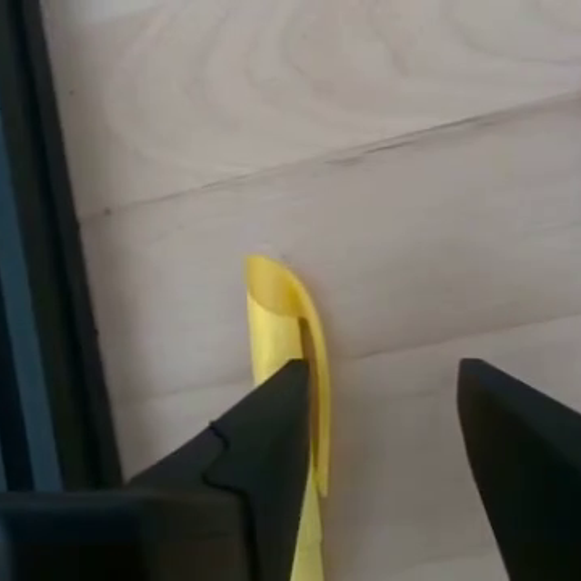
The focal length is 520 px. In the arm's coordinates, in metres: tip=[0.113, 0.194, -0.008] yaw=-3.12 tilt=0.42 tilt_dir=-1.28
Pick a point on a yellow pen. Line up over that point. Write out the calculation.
Yellow pen: pixel (284, 328)
Spot straight below the gripper: (390, 384)
Offset right in the picture ≈ -0.023 m
Offset up in the picture ≈ 0.011 m
Picture right, in the arm's axes = (cos(yaw), sin(yaw)) = (cos(-3.12), sin(-3.12)) = (-1.000, -0.022)
Picture up, in the arm's axes = (-sin(yaw), cos(yaw)) = (0.022, -1.000)
Move = offset right · picture right + offset up · picture up = -0.023 · (-1.000, -0.022) + 0.011 · (0.022, -1.000) = (0.023, -0.010) m
Target = tip + move = (0.113, 0.194) + (0.023, -0.010) = (0.136, 0.184) m
Distance to move = √(0.023² + (-0.010)²) = 0.025 m
Lined up already (within 0.02 m)? 0.025 ≥ 0.02, so no
